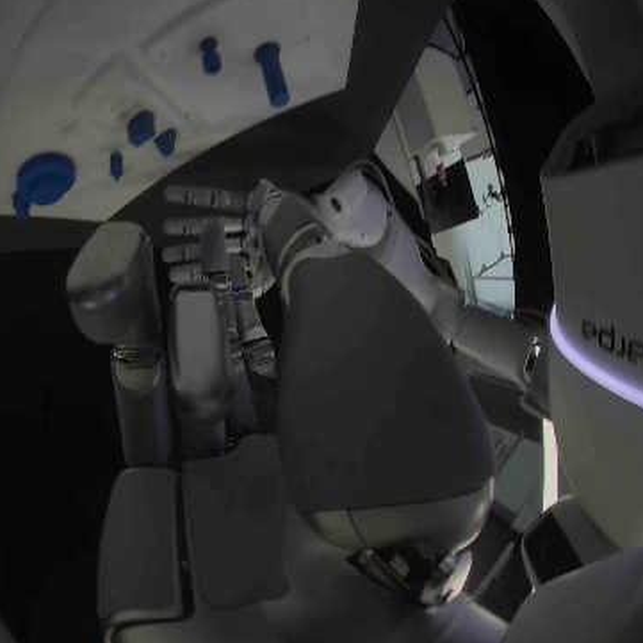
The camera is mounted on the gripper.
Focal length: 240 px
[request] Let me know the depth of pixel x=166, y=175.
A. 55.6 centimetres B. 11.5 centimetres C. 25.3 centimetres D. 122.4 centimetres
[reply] C
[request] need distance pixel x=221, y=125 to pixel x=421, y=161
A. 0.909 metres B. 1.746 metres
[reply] B
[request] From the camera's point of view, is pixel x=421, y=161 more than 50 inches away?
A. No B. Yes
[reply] B
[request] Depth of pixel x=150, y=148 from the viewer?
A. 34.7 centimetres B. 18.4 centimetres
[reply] B
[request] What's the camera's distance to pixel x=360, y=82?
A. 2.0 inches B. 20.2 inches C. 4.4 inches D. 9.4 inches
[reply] D
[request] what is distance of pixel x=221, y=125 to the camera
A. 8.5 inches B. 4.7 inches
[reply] A
